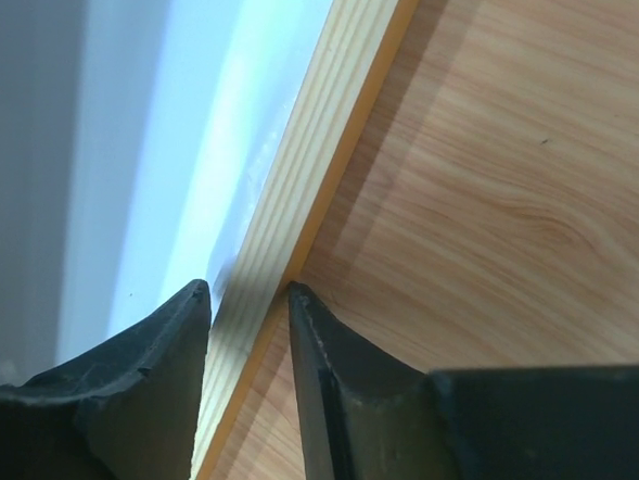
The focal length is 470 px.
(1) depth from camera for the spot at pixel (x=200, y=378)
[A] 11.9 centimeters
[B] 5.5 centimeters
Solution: A
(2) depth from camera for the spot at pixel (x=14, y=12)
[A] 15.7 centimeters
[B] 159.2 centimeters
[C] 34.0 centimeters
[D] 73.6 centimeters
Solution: A
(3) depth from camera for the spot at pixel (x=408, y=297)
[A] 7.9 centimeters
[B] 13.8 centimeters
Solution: B
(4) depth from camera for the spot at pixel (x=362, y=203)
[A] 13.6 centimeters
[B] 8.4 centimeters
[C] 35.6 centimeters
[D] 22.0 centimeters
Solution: A
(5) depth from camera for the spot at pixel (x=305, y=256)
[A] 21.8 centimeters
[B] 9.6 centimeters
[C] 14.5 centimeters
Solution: C
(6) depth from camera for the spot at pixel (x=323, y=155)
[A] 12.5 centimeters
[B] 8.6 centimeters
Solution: A
